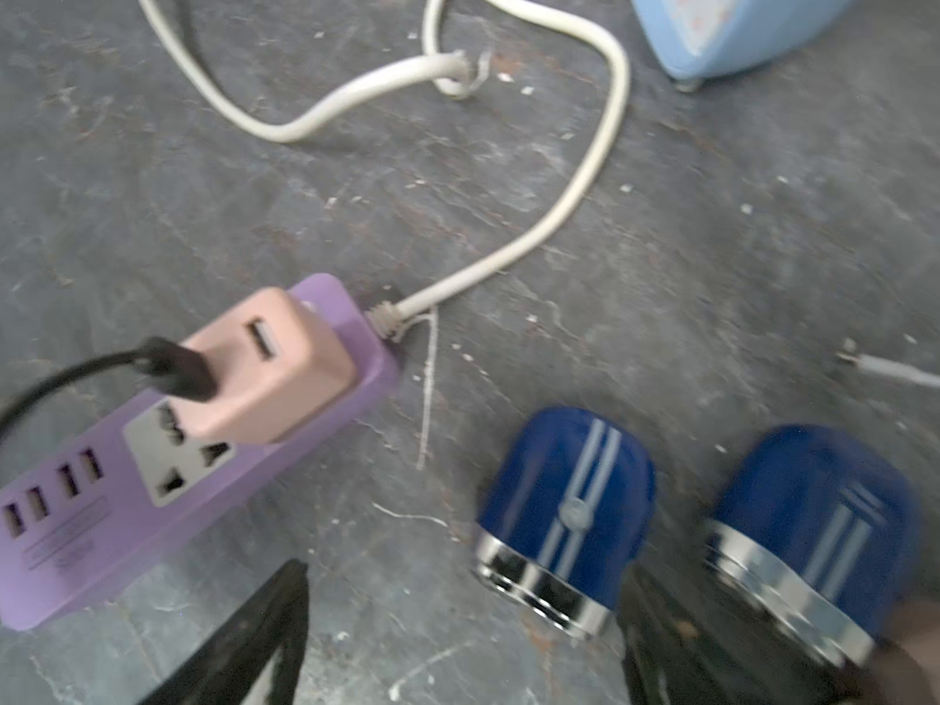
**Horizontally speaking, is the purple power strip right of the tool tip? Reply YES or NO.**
NO.

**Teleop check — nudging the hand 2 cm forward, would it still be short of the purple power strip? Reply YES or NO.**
YES.

